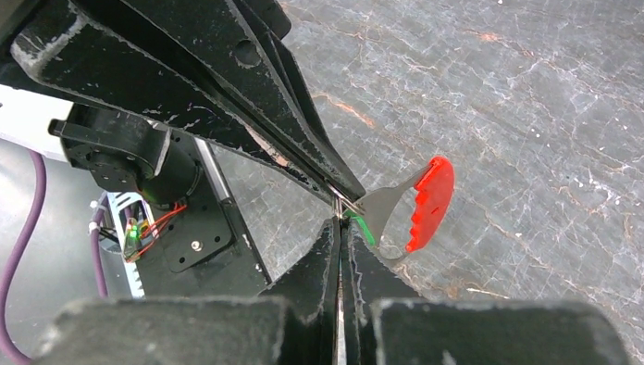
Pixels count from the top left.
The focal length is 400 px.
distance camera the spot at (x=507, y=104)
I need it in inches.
15.6

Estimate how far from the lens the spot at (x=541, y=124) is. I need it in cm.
37.6

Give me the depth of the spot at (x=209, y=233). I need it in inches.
16.0

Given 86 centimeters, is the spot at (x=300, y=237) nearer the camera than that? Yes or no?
yes

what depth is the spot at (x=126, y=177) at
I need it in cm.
33.8

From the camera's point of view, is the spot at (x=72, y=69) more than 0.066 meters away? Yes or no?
yes

